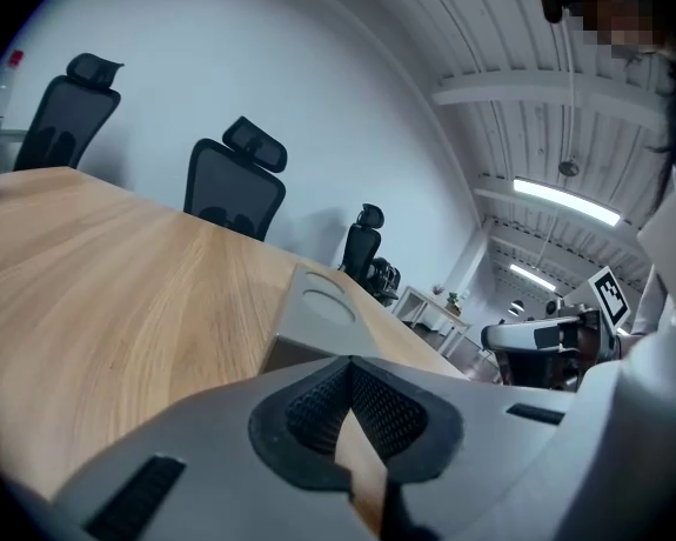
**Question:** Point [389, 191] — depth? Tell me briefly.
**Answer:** Around 1.76 metres.

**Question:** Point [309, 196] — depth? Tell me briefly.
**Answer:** Around 1.41 metres.

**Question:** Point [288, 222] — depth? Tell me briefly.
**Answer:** Around 1.42 metres.

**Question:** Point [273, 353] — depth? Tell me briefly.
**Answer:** Around 0.14 metres.

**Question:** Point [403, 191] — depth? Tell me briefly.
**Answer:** Around 1.84 metres.

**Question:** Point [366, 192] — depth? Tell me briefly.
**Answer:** Around 1.64 metres.

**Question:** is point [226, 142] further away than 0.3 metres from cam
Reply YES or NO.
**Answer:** YES

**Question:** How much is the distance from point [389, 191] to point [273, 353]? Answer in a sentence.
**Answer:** It's about 1.96 metres.

